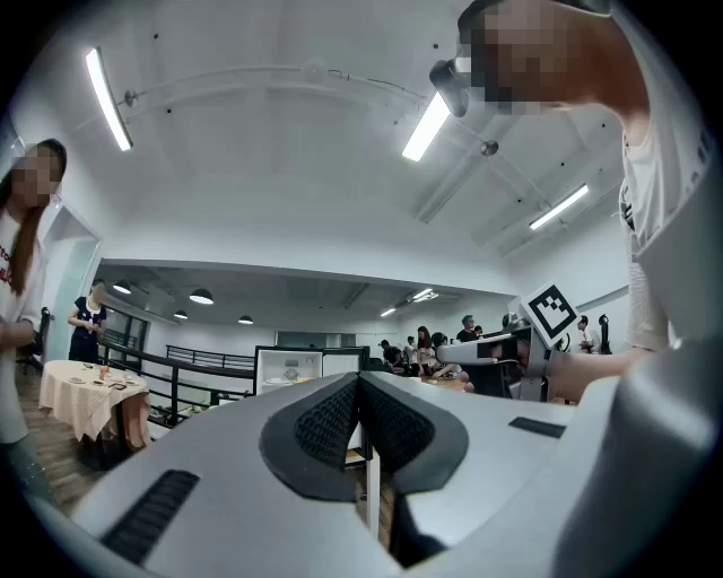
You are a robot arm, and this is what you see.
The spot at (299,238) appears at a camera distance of 214.0cm.
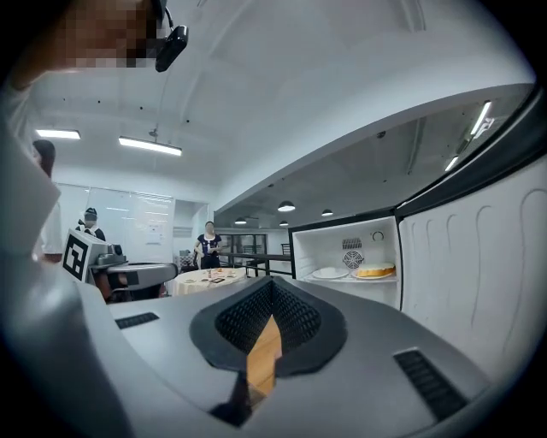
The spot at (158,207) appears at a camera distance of 251.2cm.
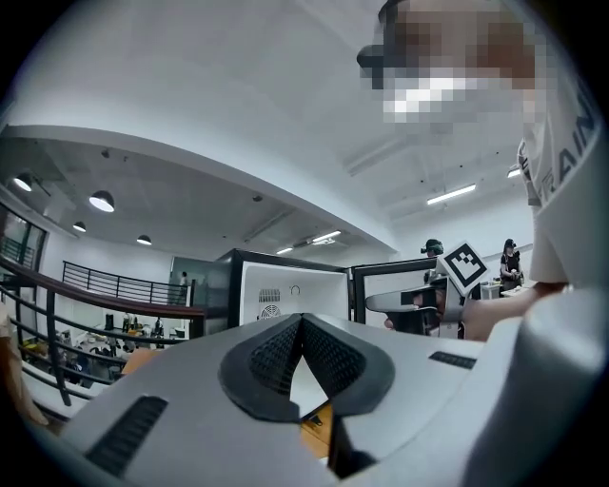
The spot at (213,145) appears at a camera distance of 105.4cm.
